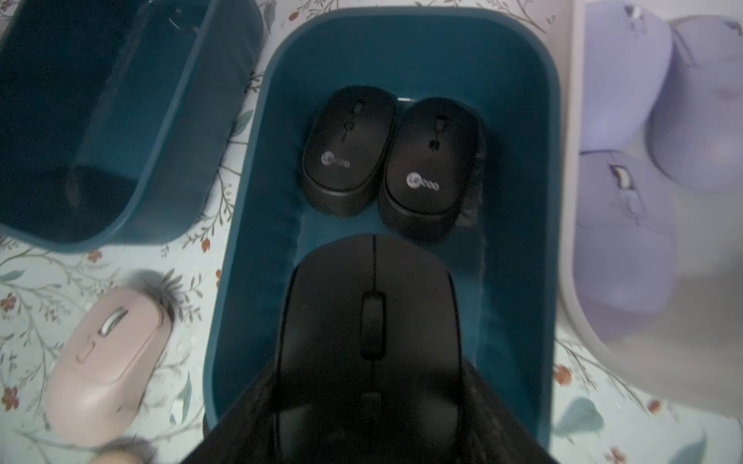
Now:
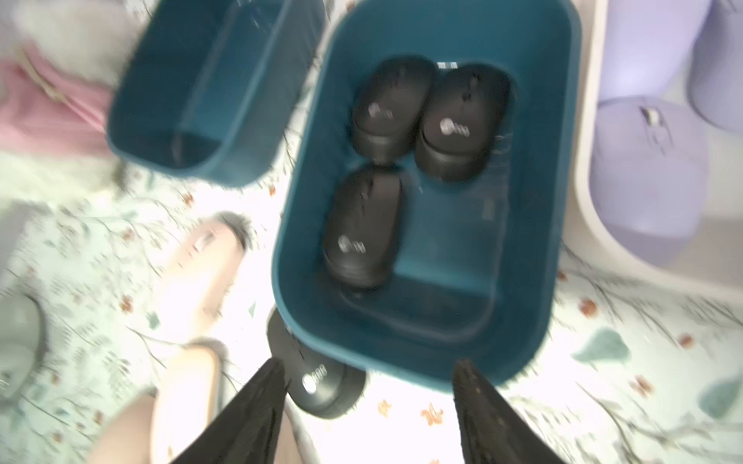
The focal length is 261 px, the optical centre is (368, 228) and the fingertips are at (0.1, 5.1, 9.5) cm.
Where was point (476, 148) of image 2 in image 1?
[447, 205]
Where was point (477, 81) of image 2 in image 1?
[445, 124]
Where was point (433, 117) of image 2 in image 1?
[397, 167]
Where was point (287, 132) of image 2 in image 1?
[222, 172]
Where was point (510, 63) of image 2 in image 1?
[479, 102]
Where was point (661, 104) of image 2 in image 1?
[628, 162]
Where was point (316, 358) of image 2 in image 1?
out of view
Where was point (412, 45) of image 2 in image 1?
[370, 75]
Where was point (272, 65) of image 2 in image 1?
[194, 93]
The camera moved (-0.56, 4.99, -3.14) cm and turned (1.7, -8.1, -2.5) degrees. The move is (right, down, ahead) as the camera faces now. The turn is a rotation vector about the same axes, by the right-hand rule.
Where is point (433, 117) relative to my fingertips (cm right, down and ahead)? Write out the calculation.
Same point in image 1: (397, 167)
Lens distortion: small, but non-square pixels can throw off triangulation
Depth: about 21.2 cm
Right of the camera: about 5.3 cm
Down from the camera: about -8.4 cm
From the fingertips = (right, down, depth) - fingertips = (5.3, -8.4, 21.2) - (0.1, 5.1, 9.5) = (5.2, -13.5, 11.7) cm
Would the fingertips close on that exact spot? no
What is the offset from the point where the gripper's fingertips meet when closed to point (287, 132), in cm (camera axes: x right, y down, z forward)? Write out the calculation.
Same point in image 1: (222, 172)
Lens distortion: small, but non-square pixels can throw off triangulation
Depth: about 27.7 cm
Right of the camera: about -8.6 cm
Down from the camera: about -9.5 cm
From the fingertips = (right, down, depth) - fingertips = (-8.6, -9.5, 27.7) - (0.1, 5.1, 9.5) = (-8.7, -14.6, 18.2) cm
Would the fingertips close on that exact spot? no
